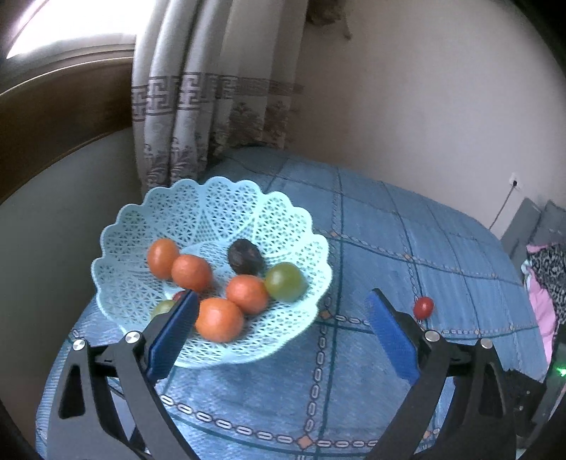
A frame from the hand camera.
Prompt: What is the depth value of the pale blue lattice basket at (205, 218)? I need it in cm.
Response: 26.0 cm

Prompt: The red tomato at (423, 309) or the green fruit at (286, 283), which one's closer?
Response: the green fruit

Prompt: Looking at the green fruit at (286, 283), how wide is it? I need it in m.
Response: 0.031 m

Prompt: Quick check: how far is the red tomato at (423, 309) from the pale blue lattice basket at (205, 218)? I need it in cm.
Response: 28.9 cm

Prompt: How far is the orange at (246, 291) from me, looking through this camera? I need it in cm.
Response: 17.2 cm

